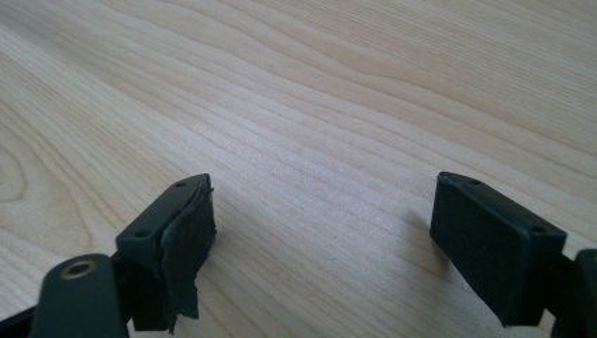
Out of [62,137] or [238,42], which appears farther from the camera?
[238,42]

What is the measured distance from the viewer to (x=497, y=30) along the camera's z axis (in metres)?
0.16

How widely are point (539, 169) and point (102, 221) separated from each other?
16.4 centimetres

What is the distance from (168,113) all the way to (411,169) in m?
0.10

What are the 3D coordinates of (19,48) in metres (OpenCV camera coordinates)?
(-0.138, -0.060, 0.151)

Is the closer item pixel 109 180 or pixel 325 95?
pixel 109 180

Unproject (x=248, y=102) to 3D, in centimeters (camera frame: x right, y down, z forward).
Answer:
(-2.2, -2.9, 13.4)

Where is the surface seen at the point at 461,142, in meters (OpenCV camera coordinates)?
(0.066, -0.010, 0.123)

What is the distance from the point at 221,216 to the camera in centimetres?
10.8

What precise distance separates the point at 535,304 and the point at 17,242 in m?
0.15

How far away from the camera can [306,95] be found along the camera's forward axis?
0.14 m

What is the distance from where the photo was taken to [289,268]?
0.326 ft

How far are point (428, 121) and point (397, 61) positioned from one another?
0.04 m

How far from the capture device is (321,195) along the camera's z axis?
0.11m

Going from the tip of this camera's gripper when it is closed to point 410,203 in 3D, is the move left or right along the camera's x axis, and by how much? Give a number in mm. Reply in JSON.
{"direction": "right", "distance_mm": 32}

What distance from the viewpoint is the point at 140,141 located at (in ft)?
0.41

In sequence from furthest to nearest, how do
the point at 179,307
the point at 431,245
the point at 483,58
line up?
the point at 483,58, the point at 431,245, the point at 179,307

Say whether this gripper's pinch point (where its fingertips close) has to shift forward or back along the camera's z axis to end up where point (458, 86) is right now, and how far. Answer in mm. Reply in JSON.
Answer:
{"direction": "forward", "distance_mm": 26}

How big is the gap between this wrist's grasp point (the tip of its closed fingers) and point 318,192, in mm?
2

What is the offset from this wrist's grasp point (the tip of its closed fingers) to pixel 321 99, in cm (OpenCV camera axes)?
(0.2, -3.7, 2.2)

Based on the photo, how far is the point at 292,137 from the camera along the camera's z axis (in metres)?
0.12

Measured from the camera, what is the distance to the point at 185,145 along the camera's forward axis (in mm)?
123

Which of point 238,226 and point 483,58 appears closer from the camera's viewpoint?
point 238,226

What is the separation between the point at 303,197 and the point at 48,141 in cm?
10.7

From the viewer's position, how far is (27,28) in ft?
0.52

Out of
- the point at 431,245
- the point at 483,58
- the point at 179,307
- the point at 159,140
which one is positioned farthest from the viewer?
the point at 483,58

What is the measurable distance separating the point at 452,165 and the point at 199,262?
3.83 inches
